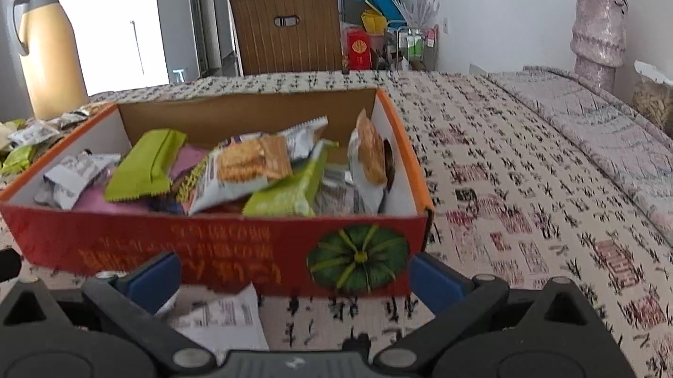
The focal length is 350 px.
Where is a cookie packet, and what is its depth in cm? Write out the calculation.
Position in the image: (241, 169)
Edges: (198, 183), (287, 152)
Size in pixels = √((287 - 198)² + (183 - 152)²) = 94 px
Actual size ≈ 7.1 cm
Distance from the camera = focal length × actual size / size in pixels = 350 × 7.1 / 94 = 26.4 cm
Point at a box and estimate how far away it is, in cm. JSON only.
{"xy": [225, 252], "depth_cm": 19.9}
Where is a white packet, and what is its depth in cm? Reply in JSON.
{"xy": [225, 324], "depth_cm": 18.4}
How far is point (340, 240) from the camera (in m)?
0.19
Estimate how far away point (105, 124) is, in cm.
37.5
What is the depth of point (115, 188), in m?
0.26
